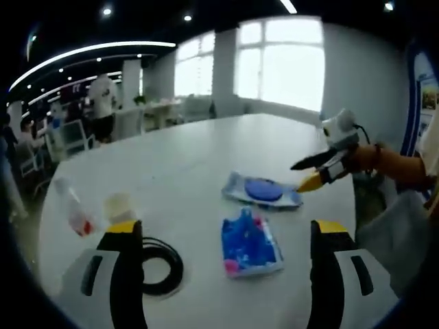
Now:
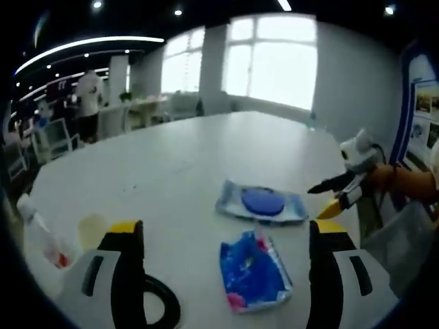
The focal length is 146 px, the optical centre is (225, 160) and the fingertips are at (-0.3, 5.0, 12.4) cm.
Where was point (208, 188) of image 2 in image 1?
[216, 181]
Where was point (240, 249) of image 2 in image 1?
[239, 225]
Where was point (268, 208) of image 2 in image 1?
[267, 195]
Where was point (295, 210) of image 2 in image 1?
[292, 197]
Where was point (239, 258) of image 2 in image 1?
[238, 232]
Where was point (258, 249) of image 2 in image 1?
[254, 226]
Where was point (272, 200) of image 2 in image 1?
[272, 189]
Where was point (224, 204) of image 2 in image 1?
[229, 190]
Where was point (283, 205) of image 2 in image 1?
[281, 194]
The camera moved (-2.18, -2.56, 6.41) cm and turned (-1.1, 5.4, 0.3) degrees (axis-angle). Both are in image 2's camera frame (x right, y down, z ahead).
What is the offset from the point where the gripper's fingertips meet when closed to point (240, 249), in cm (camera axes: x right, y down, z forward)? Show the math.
In image 1: (239, 225)
Lens distortion: too large to triangulate
Estimated depth: about 21.1 cm
Right of the camera: about 2.5 cm
Down from the camera: about 14.8 cm
Offset = (right, down, depth) - fingertips = (2.5, 14.8, 21.1) - (-0.3, 5.0, 12.4) = (2.8, 9.8, 8.7) cm
Between the fingers? no
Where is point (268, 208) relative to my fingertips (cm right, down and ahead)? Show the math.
In image 1: (267, 195)
Lens distortion: too large to triangulate
Estimated depth: about 30.9 cm
Right of the camera: about 9.8 cm
Down from the camera: about 10.9 cm
Offset = (right, down, depth) - fingertips = (9.8, 10.9, 30.9) - (-0.3, 5.0, 12.4) = (10.1, 5.9, 18.5) cm
Between the fingers? no
